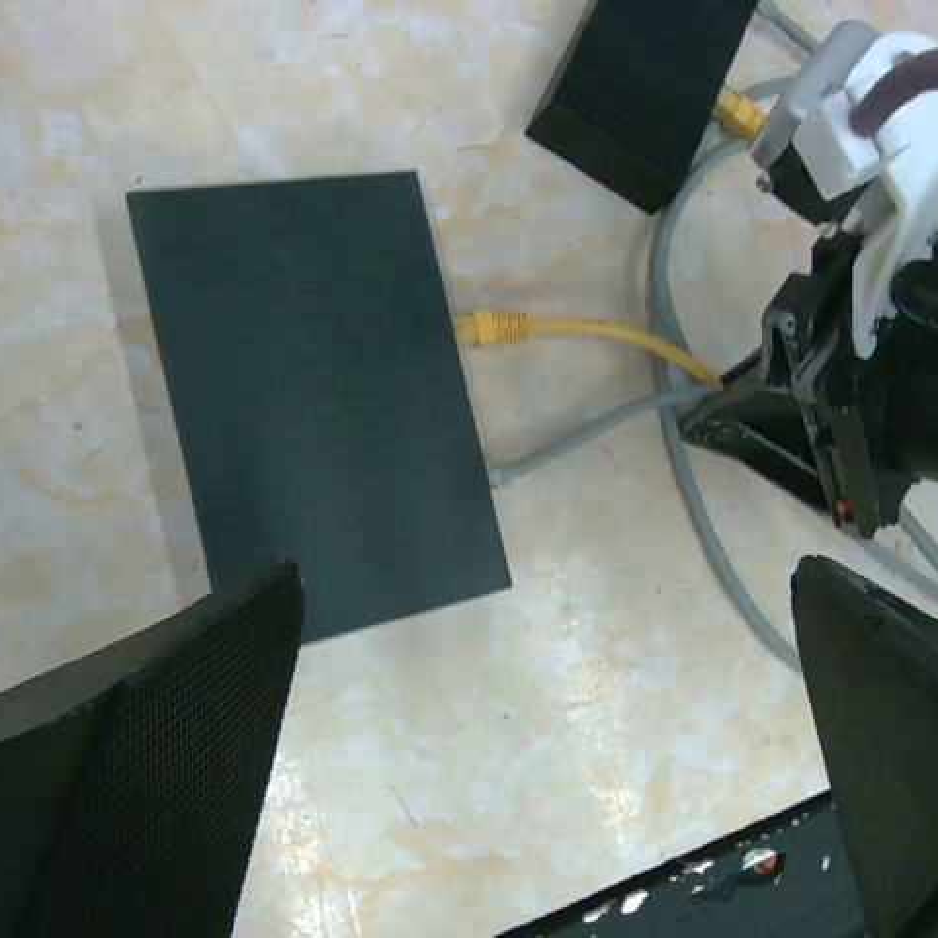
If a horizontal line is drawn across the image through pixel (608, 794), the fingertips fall above it.
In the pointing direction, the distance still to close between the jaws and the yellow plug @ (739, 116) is 0.289 meters.
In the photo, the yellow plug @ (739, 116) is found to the right of the gripper.
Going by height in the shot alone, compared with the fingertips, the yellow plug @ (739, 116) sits higher.
